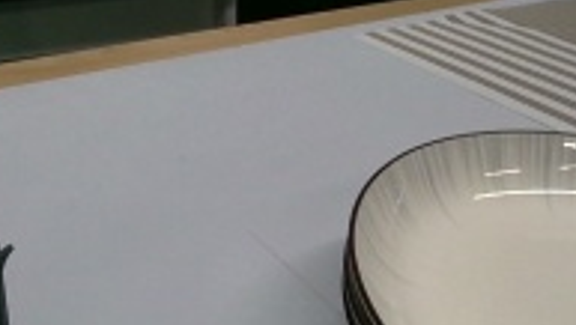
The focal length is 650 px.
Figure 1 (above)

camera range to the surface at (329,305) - 24.6 cm
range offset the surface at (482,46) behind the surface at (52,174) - 20.8 cm
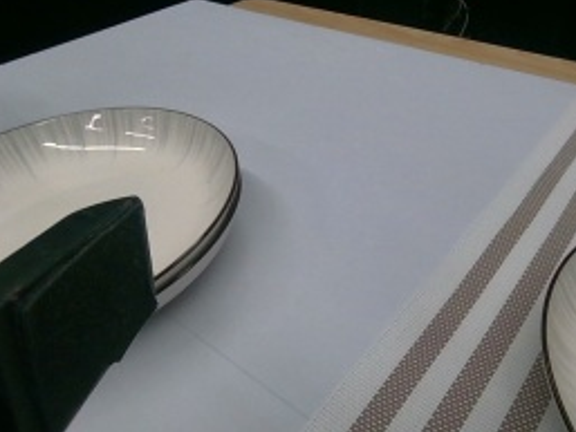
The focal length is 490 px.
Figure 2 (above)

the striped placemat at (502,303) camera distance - 21.4 cm
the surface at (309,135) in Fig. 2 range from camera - 35.0 cm
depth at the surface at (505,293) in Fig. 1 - 24.2 cm
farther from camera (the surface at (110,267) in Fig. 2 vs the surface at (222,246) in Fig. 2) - the surface at (222,246) in Fig. 2
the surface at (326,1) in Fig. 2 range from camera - 133.2 cm
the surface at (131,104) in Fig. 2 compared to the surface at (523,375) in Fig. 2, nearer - the surface at (523,375) in Fig. 2
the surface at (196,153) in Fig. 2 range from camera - 29.5 cm
